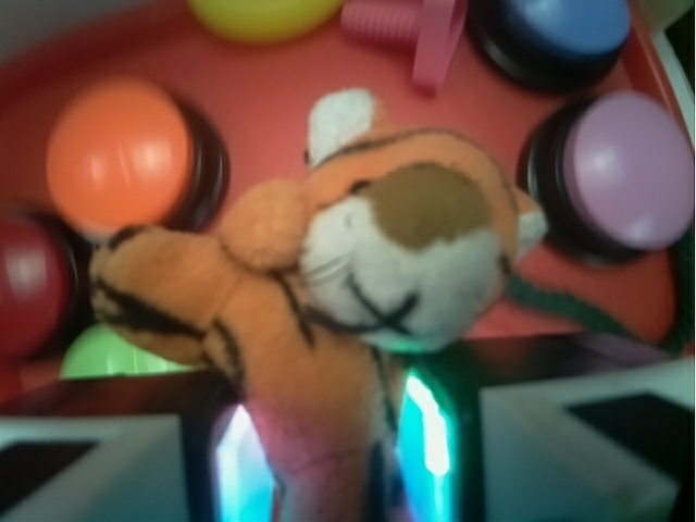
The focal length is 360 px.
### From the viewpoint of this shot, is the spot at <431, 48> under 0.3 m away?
yes

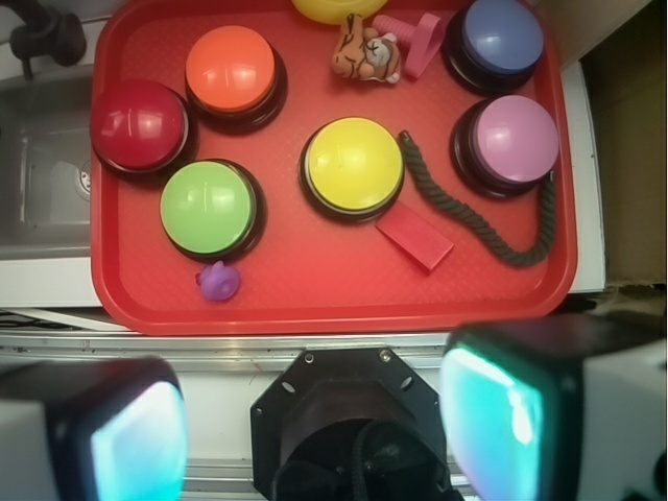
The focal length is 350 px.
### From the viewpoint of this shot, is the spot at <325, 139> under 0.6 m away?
yes

